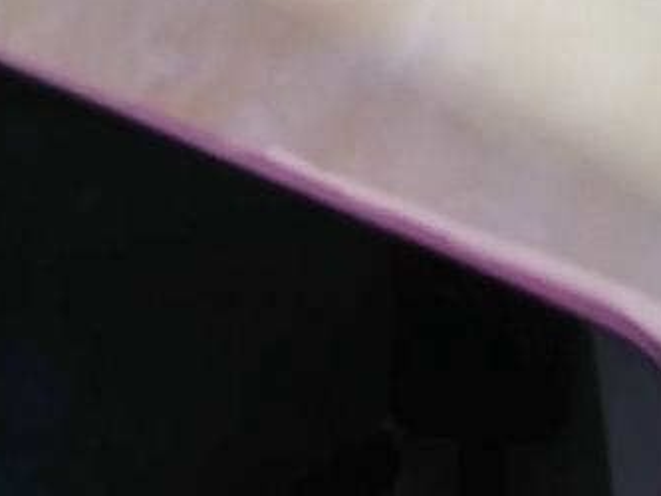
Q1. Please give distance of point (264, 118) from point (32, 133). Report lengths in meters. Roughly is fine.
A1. 0.04 m

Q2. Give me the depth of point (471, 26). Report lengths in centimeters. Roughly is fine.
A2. 12 cm

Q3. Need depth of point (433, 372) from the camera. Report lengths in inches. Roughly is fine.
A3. 4 in

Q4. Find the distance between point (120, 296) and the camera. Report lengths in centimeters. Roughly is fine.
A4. 10 cm

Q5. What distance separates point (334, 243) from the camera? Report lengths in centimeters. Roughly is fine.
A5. 10 cm

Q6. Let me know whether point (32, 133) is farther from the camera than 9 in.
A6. no

